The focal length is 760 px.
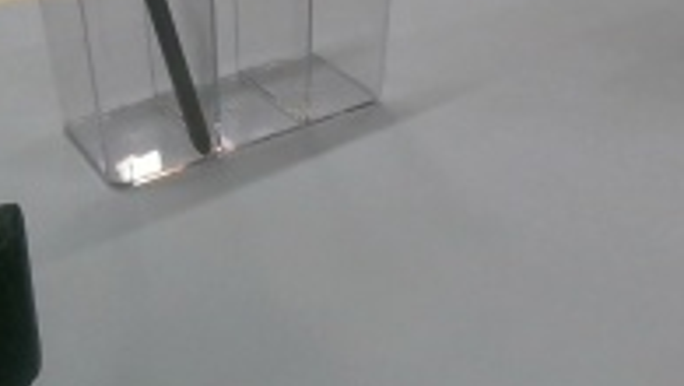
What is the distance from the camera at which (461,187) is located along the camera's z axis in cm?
28.8

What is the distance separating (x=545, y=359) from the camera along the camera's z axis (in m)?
0.220

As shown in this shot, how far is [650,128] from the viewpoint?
329 millimetres

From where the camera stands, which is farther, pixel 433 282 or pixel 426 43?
pixel 426 43

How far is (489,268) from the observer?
0.821ft

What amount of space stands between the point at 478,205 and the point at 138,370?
134mm

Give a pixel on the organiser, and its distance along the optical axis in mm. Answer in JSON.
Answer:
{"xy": [208, 8], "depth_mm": 256}

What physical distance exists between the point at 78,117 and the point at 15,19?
0.147 metres

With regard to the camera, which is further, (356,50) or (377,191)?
(356,50)

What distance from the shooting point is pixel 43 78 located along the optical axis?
0.340 m

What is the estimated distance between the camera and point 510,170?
0.298m

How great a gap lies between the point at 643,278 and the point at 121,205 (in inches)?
7.04

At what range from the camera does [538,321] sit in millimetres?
233

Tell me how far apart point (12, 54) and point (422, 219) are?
8.68 inches

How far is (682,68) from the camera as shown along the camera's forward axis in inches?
14.75

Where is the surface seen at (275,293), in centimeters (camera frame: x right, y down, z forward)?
(-2.1, 3.1, 23.7)

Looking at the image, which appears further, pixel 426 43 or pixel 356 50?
pixel 426 43

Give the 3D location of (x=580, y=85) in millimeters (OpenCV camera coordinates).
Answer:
(111, -50, 358)
